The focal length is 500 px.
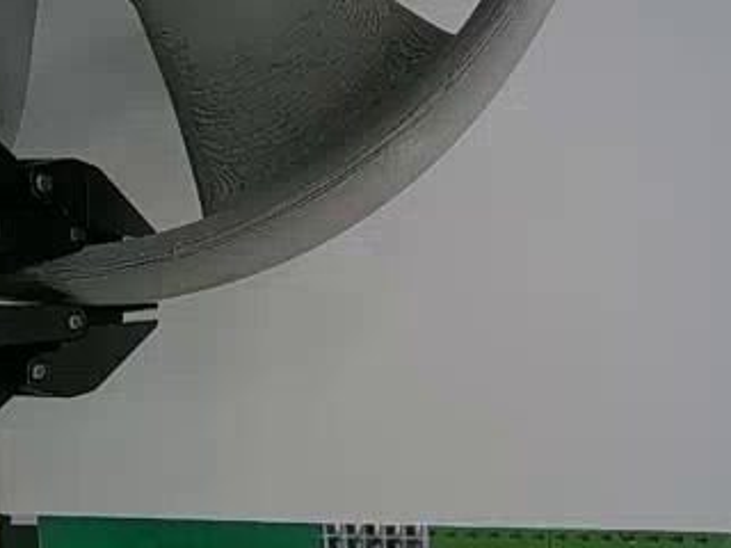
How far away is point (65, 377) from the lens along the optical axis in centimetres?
11.3

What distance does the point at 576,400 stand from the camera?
26.6cm

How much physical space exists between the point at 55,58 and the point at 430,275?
0.26m

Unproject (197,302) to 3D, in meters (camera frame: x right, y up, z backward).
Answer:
(-0.100, -0.017, -0.293)

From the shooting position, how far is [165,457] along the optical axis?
0.987ft

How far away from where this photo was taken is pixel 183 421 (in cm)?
29.8

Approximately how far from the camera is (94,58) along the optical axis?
0.29 meters

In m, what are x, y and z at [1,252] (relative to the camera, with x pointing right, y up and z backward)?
(-0.078, 0.005, -0.103)

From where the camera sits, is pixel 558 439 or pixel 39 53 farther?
pixel 39 53

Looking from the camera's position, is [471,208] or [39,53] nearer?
[471,208]

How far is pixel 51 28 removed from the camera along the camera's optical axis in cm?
29.7

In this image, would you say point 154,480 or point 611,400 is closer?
point 611,400

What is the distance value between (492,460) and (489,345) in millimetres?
64

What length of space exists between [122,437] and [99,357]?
21.8 cm

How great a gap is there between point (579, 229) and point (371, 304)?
4.66 inches

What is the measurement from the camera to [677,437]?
0.855ft

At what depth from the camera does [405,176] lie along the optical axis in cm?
11.7

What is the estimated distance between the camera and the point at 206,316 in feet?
0.96

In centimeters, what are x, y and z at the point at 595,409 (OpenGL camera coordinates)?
(12.3, -7.3, -26.6)

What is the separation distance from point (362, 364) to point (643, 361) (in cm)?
15.0

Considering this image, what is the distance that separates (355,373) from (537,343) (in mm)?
102
